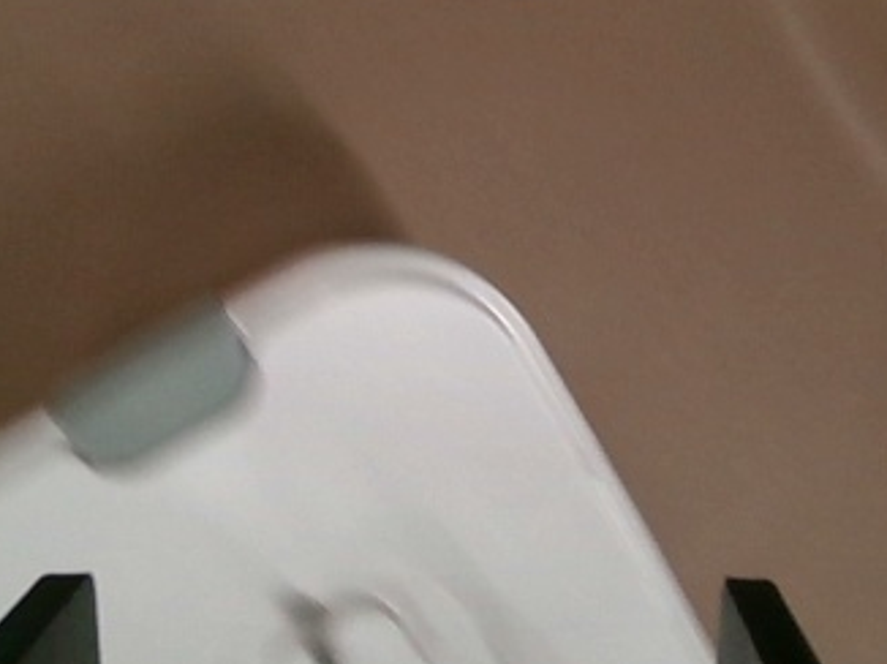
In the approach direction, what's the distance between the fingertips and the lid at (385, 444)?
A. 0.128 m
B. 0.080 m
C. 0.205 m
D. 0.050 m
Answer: C
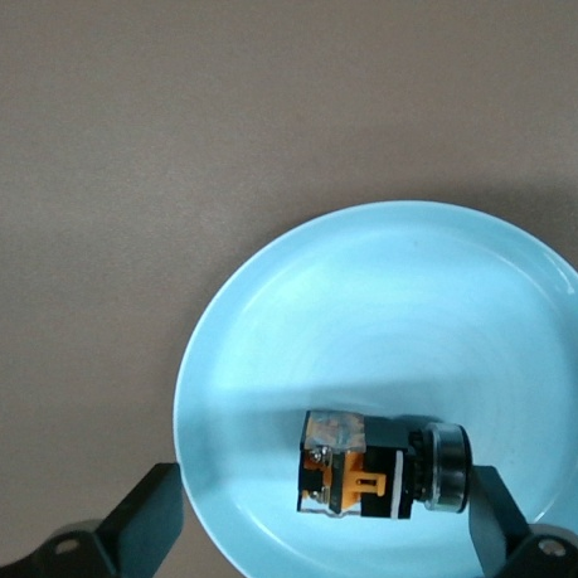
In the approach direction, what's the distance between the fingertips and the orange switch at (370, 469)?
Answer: 0.020 m.
